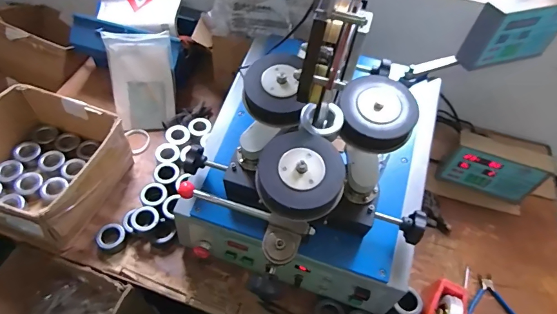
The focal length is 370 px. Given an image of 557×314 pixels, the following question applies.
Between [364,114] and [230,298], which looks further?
[230,298]

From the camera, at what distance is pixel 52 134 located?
40.34 inches

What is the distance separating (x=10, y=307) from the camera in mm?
884

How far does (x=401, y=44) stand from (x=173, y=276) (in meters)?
0.881

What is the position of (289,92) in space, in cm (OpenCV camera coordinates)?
(1.7, -11.1, 64.8)

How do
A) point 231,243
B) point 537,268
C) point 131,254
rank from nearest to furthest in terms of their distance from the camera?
point 231,243, point 131,254, point 537,268

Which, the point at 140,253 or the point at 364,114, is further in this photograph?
the point at 140,253

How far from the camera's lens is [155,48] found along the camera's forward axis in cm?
103.5

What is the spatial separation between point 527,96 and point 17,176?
141.7 cm

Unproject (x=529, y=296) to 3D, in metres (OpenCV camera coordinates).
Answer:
(0.590, 0.329, 0.912)

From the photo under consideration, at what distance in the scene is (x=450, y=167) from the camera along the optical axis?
104.4cm

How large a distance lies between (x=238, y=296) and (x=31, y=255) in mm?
510

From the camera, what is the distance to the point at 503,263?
3.154 ft

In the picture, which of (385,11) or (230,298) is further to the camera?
(385,11)

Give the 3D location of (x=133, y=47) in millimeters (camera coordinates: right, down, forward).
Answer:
(-411, -309, 1034)

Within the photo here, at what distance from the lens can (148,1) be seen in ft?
3.690

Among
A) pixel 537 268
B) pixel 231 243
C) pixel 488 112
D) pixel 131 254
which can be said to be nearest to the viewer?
pixel 231 243

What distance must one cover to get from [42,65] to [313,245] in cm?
105.0

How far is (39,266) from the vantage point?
0.886m

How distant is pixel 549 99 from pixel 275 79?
0.896 m

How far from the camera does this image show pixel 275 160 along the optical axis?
0.581 metres

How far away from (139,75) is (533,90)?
44.09 inches

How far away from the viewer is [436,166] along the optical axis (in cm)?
113.0
